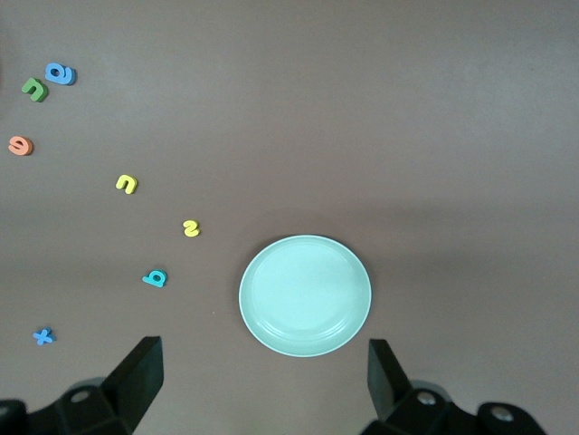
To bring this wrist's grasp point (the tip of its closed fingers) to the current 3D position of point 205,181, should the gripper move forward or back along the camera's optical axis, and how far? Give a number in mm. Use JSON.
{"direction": "forward", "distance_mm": 341}

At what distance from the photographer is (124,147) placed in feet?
1.609

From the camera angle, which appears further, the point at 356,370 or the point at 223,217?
the point at 356,370

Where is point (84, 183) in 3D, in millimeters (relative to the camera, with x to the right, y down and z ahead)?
(-299, -51, 501)

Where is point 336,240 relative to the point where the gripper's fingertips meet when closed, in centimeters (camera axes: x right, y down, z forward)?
(7.9, -2.7, 36.7)

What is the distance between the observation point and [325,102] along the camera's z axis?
1.583 feet

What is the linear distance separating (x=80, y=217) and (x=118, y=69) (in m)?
0.218

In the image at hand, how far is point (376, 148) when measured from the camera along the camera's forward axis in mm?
499

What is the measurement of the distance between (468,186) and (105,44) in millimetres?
542

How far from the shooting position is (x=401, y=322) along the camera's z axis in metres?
0.565

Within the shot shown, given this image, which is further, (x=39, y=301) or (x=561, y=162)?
(x=39, y=301)

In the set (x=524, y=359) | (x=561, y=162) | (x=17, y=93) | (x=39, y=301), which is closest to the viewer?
(x=17, y=93)

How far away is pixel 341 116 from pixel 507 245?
1.070 feet

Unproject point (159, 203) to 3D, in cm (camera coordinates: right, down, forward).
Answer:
(-19.3, -2.3, 51.1)

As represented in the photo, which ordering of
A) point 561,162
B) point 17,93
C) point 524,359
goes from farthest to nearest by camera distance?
point 524,359
point 561,162
point 17,93

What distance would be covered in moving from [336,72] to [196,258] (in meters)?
0.336

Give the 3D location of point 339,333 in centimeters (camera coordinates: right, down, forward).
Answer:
(7.5, 17.9, 54.9)

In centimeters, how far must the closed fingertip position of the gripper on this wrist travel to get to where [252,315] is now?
39.0

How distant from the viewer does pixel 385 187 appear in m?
0.512

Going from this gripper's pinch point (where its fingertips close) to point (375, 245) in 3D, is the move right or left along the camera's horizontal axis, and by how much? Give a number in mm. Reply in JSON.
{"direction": "right", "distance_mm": 139}

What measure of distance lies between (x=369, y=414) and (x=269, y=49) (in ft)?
1.990

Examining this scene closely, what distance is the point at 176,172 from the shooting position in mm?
500

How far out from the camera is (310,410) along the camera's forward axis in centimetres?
60.1

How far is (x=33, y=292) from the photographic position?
0.539 metres

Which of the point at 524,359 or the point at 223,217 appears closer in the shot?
the point at 223,217

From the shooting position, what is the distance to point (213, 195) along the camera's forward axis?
0.510m

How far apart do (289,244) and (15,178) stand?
1.324ft
